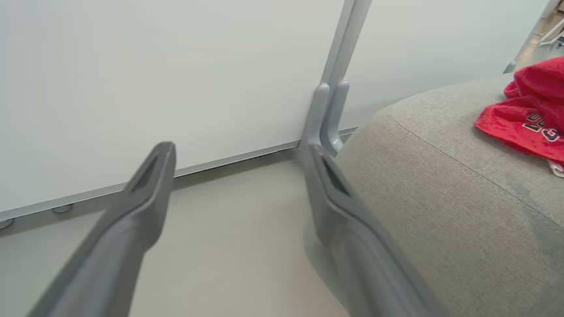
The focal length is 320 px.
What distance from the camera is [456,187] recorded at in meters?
0.41

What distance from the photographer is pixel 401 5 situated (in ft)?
2.48

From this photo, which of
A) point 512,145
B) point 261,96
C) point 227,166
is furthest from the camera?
point 227,166

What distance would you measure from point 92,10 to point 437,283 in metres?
0.56

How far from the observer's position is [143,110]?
1.683 ft

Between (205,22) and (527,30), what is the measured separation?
1.29 metres

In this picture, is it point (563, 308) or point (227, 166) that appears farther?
point (227, 166)

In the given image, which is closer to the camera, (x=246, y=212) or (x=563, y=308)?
(x=563, y=308)

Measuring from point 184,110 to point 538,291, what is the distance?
528 mm

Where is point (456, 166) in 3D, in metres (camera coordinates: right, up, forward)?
(0.207, -0.009, 0.415)

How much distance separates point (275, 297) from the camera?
0.57 metres

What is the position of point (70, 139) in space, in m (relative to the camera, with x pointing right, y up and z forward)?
(-0.338, 0.029, 0.462)

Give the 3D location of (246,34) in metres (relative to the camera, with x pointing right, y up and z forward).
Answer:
(-0.061, 0.221, 0.549)

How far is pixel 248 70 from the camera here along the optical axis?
1.970 ft

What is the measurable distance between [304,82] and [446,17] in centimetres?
47.0

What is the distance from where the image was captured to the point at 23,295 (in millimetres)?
444

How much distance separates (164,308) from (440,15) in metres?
0.94

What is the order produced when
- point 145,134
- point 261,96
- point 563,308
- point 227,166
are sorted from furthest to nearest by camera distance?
point 227,166, point 261,96, point 145,134, point 563,308

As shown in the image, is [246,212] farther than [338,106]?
No

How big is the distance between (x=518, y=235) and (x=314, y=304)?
0.33 metres

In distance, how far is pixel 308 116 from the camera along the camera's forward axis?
0.80 meters

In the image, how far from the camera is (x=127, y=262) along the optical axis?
2.62 inches

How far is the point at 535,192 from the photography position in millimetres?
378
